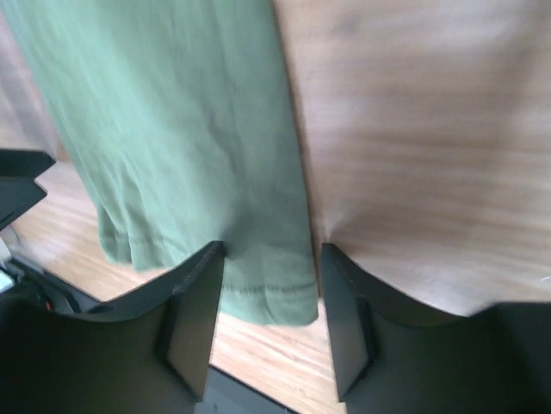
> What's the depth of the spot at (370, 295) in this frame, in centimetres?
8.5 cm
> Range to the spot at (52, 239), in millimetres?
367 mm
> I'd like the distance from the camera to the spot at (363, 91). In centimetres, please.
10.9 cm
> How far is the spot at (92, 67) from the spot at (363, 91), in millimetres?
145 mm
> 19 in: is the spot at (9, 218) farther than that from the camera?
nope
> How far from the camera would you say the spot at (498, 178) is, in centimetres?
10.0 cm
